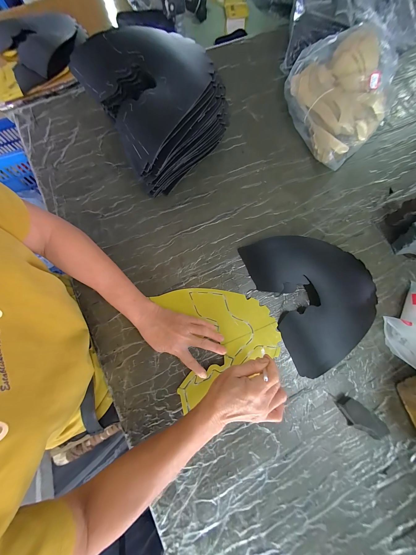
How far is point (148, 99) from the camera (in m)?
0.33
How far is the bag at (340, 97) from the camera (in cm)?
43.5
